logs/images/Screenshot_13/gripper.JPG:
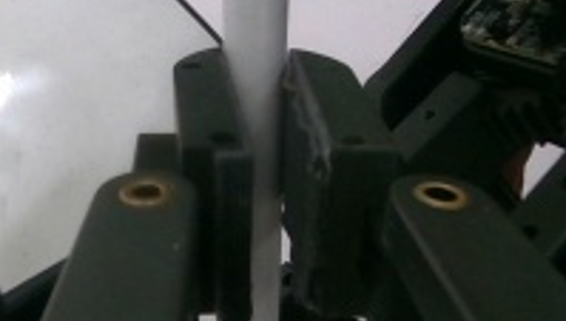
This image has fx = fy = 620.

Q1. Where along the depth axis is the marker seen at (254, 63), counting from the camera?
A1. 10.7cm

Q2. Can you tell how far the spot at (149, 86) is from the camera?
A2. 23.8cm

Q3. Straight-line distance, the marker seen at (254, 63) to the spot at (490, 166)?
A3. 6.5cm

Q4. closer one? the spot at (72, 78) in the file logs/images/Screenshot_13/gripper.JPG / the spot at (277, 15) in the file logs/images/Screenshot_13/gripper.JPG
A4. the spot at (277, 15) in the file logs/images/Screenshot_13/gripper.JPG

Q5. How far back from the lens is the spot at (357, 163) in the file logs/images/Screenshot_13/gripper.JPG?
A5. 8.6cm

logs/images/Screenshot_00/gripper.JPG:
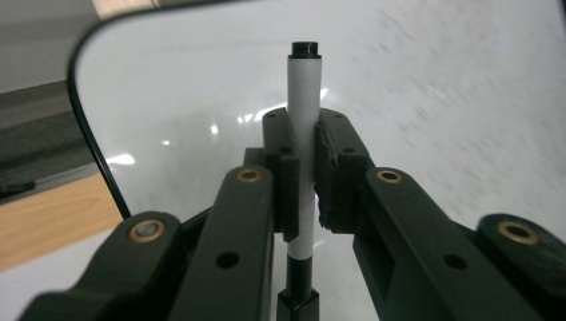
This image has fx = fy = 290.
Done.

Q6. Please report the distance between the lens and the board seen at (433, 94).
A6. 19.5cm

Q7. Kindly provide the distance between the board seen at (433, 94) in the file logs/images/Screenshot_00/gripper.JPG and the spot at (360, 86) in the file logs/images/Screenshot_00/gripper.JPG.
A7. 6.2cm

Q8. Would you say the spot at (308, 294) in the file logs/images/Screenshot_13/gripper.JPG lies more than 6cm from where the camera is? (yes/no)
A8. yes

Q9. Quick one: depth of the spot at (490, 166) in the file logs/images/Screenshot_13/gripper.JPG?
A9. 14.3cm

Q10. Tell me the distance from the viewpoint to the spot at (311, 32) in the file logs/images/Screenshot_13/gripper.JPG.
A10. 36.2cm

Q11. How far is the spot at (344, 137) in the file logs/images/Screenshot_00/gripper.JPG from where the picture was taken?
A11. 9.3cm

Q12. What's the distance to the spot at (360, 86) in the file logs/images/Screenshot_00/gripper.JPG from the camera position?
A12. 17.0cm

